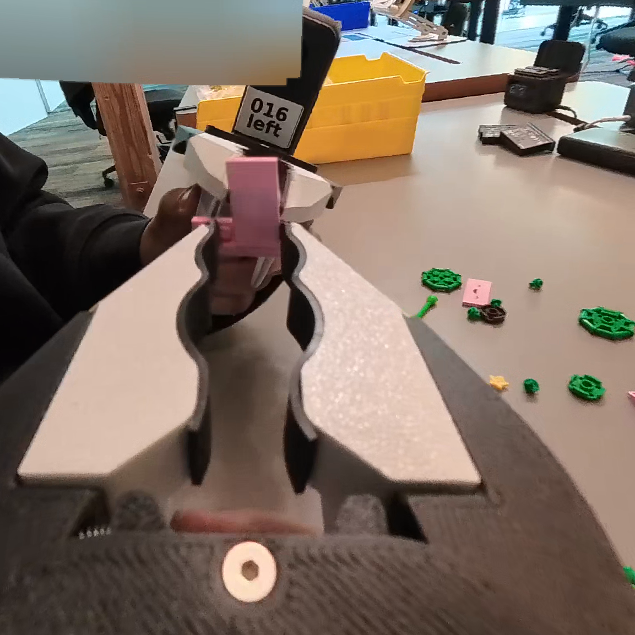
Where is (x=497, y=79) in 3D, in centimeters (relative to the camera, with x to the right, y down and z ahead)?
(32.2, -44.1, 82.2)

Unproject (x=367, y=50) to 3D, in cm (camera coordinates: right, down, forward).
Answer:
(13.6, -76.4, 121.1)

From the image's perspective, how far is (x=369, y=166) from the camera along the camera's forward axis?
57.0 centimetres

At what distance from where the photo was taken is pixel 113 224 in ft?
1.037

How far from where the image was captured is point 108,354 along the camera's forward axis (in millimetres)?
80

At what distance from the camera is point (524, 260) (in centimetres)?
38.2

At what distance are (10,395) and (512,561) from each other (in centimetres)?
7.7

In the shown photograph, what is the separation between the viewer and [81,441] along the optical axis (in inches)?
2.60

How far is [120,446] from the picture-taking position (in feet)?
0.218

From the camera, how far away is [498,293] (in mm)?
348

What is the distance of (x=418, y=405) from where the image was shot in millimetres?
80

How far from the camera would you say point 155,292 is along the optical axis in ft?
0.312

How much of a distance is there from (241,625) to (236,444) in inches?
8.18

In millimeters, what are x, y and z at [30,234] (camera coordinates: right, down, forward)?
(-246, -71, 339)

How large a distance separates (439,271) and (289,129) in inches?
6.60
